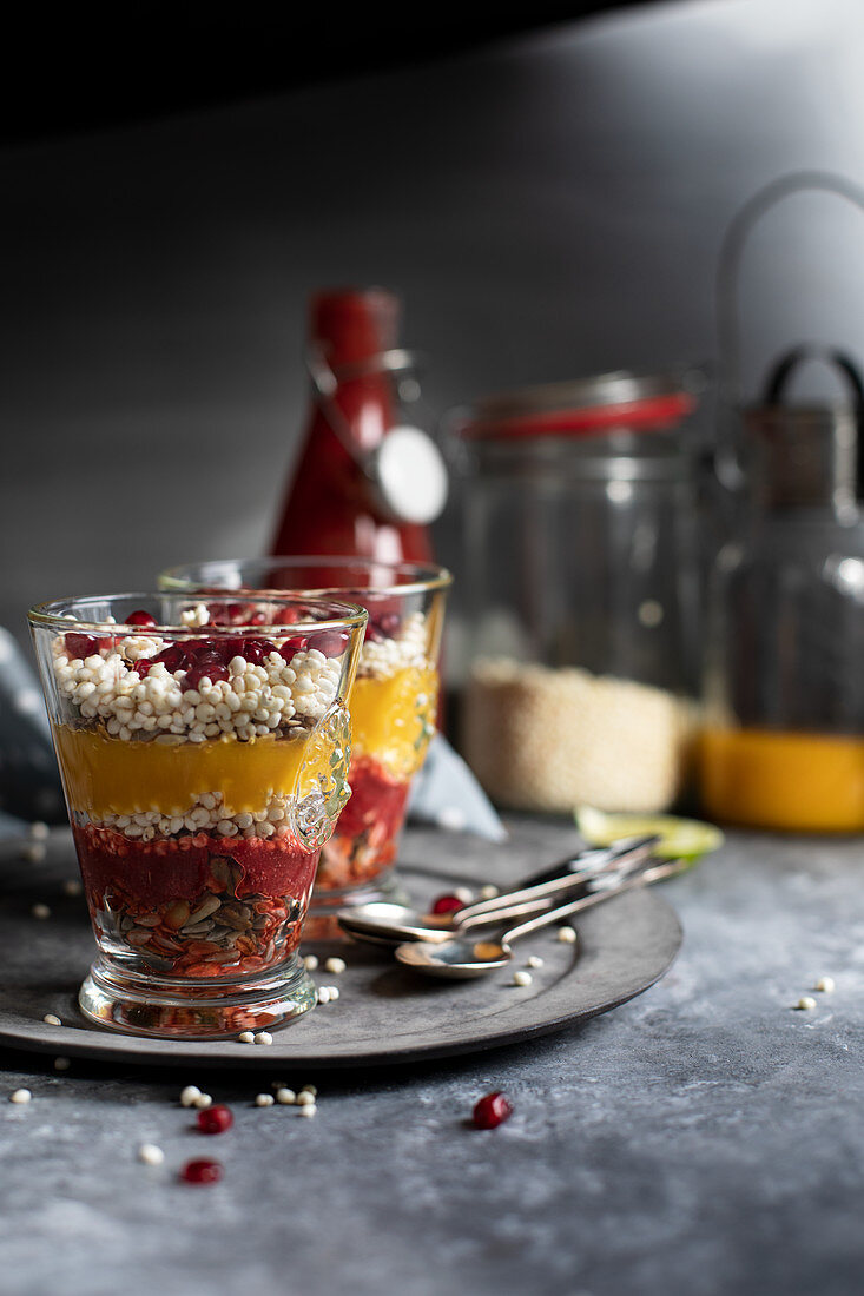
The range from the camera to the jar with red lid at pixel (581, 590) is 74.2 centimetres.
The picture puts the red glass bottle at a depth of 71.8 centimetres.
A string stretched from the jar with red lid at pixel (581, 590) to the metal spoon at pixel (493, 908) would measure 20.5 centimetres.
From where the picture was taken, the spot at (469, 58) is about 81.2 centimetres away.
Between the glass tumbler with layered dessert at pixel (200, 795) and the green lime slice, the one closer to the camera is the glass tumbler with layered dessert.
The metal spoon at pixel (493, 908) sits 56.3 centimetres from the camera.
